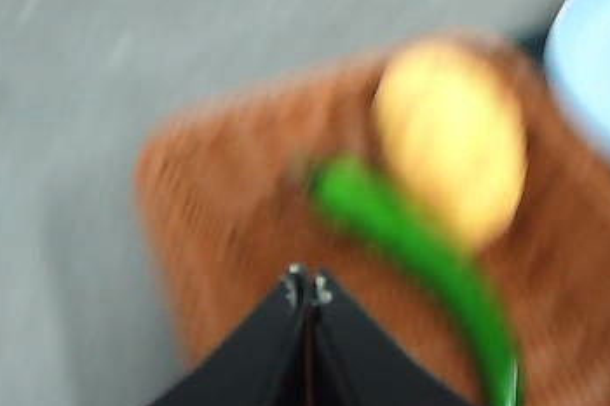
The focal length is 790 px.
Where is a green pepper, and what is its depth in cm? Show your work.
Pixel: (354, 197)
Endpoints: (330, 160), (522, 388)
Apparent span = sqrt((522 - 330)^2 + (388 - 160)^2) = 298 px
Physical span ≈ 13.5 cm
Depth = focal length * physical span / apparent span = 790 * 13.5 / 298 = 35.8 cm
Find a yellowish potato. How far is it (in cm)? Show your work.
Pixel: (447, 117)
Endpoints: (394, 57), (513, 216)
Apparent span = sqrt((513 - 394)^2 + (216 - 57)^2) = 199 px
Physical span ≈ 9.2 cm
Depth = focal length * physical span / apparent span = 790 * 9.2 / 199 = 36.5 cm
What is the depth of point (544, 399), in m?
0.33
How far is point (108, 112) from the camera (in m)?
0.48
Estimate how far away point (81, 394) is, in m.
0.36
